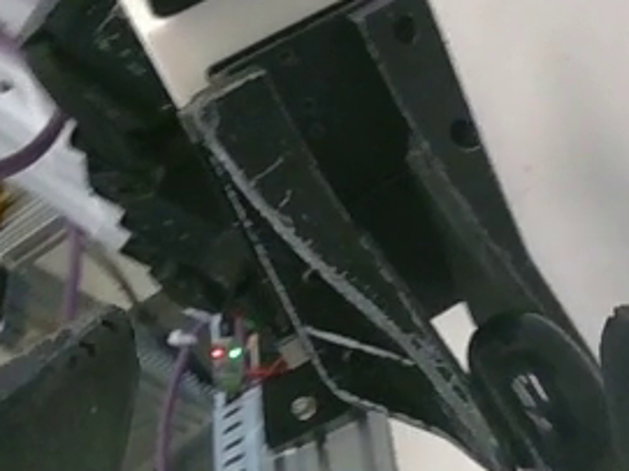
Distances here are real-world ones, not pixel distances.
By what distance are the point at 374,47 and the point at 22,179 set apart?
0.29 metres

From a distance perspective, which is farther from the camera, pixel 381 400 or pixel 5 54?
pixel 5 54

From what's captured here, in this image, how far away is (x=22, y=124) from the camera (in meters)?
0.40

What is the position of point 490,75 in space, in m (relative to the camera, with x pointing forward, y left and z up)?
(0.595, -0.118, 0.107)

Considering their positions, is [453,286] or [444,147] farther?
[453,286]

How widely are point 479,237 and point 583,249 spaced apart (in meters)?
0.27

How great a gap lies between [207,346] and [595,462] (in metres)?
0.47

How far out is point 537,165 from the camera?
532 mm

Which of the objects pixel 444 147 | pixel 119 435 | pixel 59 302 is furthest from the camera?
pixel 59 302

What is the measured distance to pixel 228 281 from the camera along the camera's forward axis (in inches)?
19.74

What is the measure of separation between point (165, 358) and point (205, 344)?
3.9 centimetres

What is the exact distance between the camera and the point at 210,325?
653 mm

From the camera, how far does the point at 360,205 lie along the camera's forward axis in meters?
0.26

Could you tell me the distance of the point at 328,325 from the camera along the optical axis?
0.848ft

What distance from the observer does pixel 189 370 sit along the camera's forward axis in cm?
64.5

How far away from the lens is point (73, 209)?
19.00 inches

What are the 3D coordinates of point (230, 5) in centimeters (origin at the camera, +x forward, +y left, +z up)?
(25.0, 2.3, 6.3)

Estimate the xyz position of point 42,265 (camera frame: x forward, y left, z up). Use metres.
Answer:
(0.882, 0.258, -0.028)

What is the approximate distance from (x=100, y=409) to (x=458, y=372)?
10.7cm

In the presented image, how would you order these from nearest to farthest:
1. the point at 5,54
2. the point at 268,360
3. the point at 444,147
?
the point at 444,147
the point at 5,54
the point at 268,360

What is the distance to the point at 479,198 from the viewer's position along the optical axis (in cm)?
23.5

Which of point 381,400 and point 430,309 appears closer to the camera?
point 381,400

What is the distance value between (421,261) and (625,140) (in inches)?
10.81
